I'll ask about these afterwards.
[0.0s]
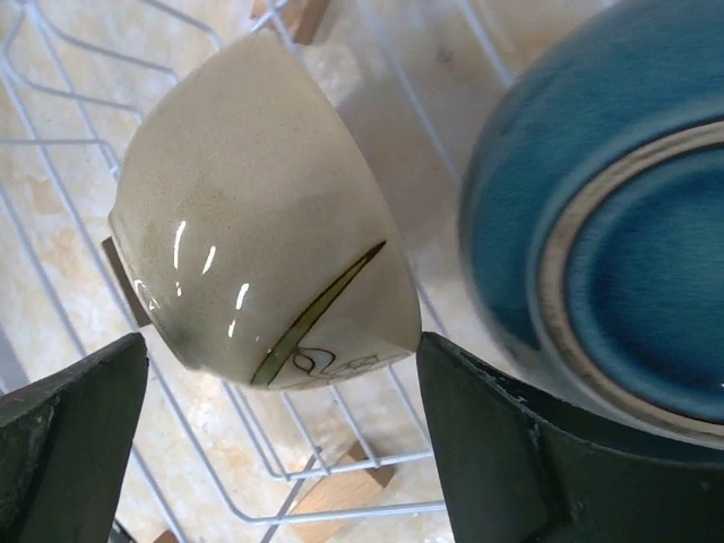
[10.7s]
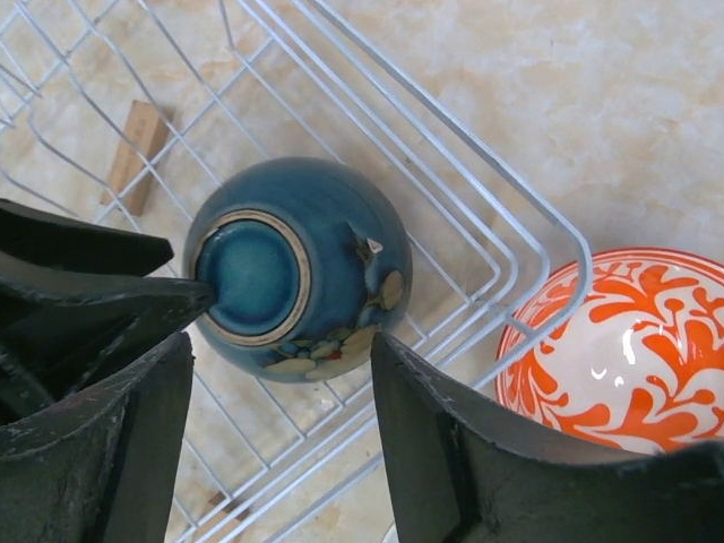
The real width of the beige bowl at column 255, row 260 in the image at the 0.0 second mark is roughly 6.8cm.
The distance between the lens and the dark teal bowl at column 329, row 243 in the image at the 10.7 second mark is 21.0cm.
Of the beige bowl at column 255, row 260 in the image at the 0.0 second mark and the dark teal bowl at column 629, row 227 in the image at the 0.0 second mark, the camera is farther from the beige bowl.
